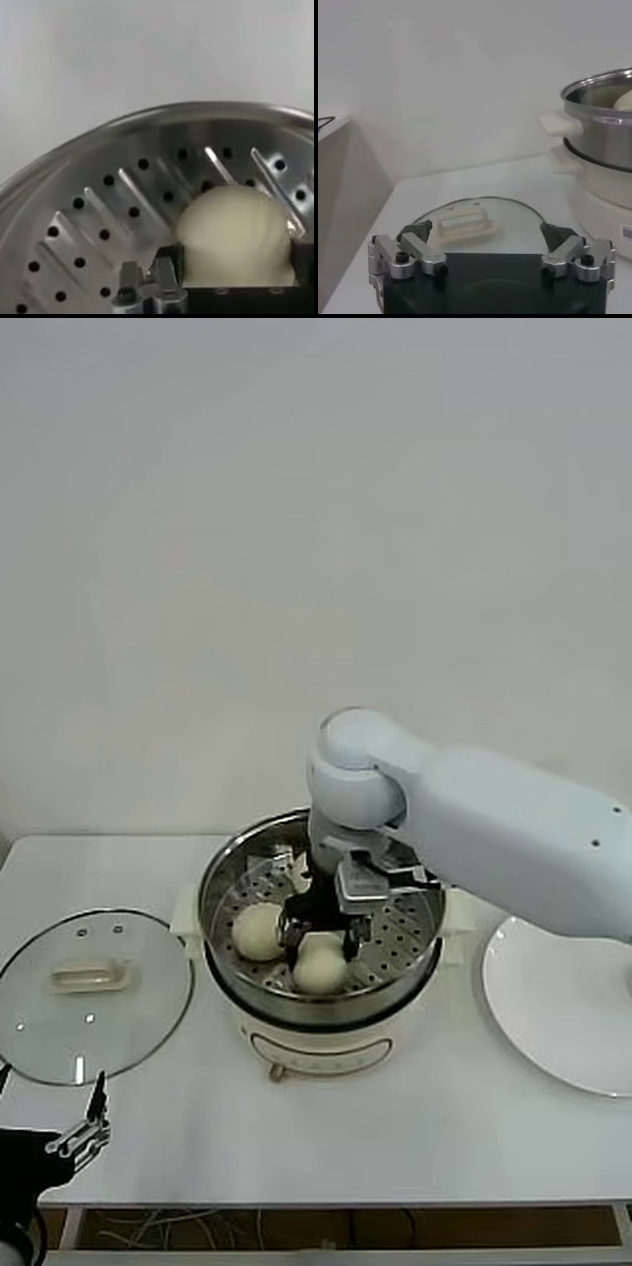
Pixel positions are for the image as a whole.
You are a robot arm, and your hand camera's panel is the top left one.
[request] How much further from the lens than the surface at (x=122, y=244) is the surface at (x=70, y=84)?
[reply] 5.3 in
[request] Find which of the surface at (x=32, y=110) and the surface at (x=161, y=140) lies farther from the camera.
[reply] the surface at (x=32, y=110)
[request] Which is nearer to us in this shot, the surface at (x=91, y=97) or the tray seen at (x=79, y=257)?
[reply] the tray seen at (x=79, y=257)
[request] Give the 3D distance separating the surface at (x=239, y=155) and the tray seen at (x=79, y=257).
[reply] 4.6 in
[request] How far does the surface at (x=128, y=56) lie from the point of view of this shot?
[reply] 14.8 in
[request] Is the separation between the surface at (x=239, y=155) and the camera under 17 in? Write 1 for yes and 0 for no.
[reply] 1
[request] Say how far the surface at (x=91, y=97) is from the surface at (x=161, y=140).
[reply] 6.5 in
